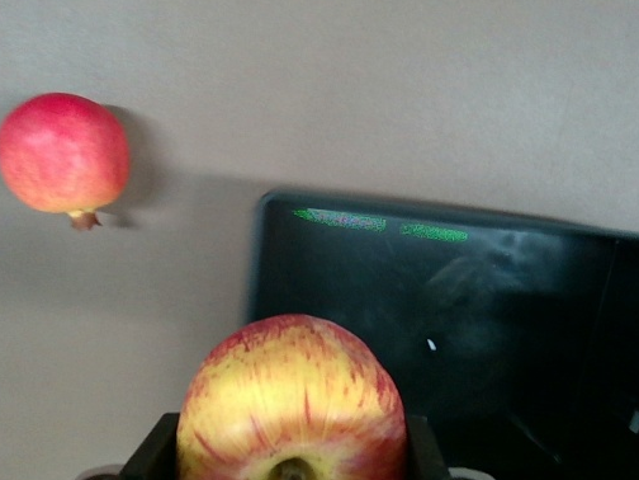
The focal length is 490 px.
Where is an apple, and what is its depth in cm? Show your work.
Position in the image: (292, 443)
Endpoints: (176, 439), (406, 439)
Span in the image = 406 − 176 = 230 px
Actual span ≈ 6.2 cm
Distance from the camera = focal length × actual span ÷ span in the image = 490 × 6.2 ÷ 230 = 13.2 cm
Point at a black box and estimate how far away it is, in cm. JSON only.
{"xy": [484, 338], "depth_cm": 42.3}
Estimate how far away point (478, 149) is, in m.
0.38
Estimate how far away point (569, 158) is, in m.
0.39
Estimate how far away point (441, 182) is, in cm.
38.3
